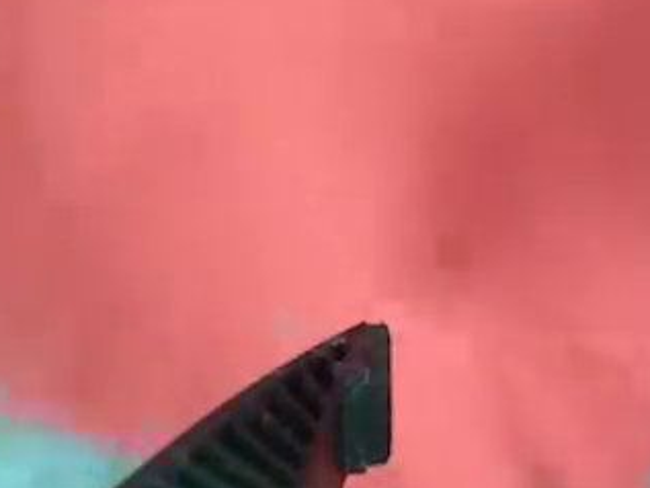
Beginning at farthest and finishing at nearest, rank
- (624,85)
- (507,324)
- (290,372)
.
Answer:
(507,324)
(624,85)
(290,372)

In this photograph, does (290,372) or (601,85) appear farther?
(601,85)

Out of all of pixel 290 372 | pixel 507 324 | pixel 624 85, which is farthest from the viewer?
pixel 507 324

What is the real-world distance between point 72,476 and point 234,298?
5.7 cm

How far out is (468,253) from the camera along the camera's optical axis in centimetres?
17.0

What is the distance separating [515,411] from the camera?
183 mm

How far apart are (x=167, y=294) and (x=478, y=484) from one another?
7.4 centimetres

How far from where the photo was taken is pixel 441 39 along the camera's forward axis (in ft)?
0.51

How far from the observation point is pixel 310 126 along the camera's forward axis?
165 millimetres

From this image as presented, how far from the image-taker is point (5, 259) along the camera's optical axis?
0.19 meters

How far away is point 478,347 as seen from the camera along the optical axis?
0.18 metres

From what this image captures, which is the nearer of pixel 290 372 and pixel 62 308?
pixel 290 372

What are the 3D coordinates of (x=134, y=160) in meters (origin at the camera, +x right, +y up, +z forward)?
(-0.034, 0.015, 0.173)

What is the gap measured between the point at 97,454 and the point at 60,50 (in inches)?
3.34

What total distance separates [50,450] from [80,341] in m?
0.03

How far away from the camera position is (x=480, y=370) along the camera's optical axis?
0.592ft

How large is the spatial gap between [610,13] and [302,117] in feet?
0.18

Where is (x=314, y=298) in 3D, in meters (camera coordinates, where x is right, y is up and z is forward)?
(-0.002, -0.010, 0.179)

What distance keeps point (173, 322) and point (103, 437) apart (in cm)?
3.2

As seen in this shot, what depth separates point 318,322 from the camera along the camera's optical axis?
181mm

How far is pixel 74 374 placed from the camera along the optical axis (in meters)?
0.20

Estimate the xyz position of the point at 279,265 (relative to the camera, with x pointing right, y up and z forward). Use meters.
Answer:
(-0.008, -0.004, 0.177)
